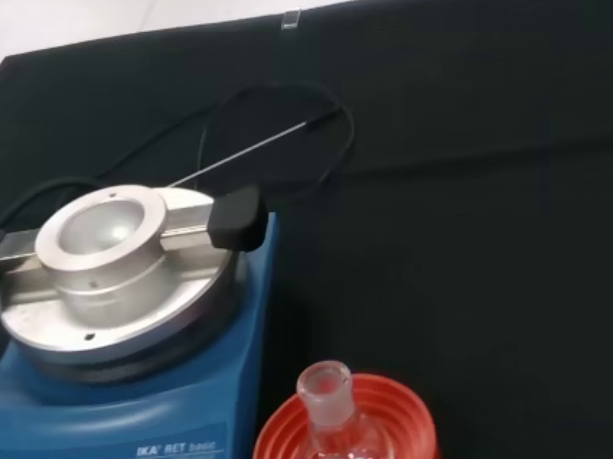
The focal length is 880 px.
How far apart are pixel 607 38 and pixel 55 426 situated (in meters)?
0.569

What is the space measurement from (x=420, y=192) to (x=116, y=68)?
16.76 inches

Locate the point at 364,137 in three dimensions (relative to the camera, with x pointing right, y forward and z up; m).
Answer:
(0.049, 0.743, 0.078)

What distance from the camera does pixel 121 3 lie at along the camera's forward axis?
9.142 ft

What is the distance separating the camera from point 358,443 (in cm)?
44.0

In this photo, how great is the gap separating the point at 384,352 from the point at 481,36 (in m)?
0.402

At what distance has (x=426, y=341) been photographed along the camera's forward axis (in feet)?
1.812

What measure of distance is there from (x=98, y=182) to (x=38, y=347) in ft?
0.993

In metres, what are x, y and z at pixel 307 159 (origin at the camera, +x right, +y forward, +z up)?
(0.001, 0.737, 0.059)

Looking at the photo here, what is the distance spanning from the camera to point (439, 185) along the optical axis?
0.670 meters

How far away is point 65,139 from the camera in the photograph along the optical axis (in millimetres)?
852

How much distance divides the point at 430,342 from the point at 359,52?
39.6 centimetres

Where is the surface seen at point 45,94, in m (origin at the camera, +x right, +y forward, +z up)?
(-0.269, 0.935, 0.141)

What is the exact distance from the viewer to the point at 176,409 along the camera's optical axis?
478 mm

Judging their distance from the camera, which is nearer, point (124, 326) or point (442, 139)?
point (124, 326)

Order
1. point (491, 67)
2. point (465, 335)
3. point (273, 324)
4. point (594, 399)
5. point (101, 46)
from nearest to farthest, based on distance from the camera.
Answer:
point (594, 399) → point (465, 335) → point (273, 324) → point (491, 67) → point (101, 46)

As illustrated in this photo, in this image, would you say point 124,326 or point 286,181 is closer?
point 124,326

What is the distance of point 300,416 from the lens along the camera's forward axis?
480mm

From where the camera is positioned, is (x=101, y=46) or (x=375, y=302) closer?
(x=375, y=302)

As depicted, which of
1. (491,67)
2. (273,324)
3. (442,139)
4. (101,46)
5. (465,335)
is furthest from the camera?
(101,46)

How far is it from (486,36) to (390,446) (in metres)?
0.498

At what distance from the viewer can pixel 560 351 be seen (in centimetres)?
52.0

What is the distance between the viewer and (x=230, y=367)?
0.492m
